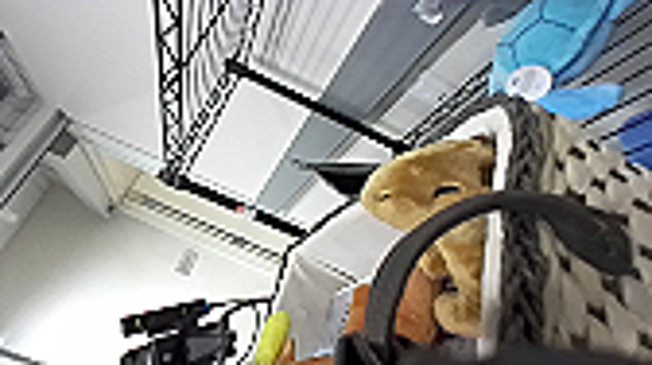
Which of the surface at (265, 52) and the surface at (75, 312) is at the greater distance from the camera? surface at (75, 312)
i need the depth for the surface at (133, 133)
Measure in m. 1.386
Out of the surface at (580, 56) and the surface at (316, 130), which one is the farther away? surface at (316, 130)
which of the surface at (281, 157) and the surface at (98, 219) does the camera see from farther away surface at (98, 219)
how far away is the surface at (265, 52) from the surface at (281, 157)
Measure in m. 0.413
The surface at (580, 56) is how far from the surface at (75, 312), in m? 2.806
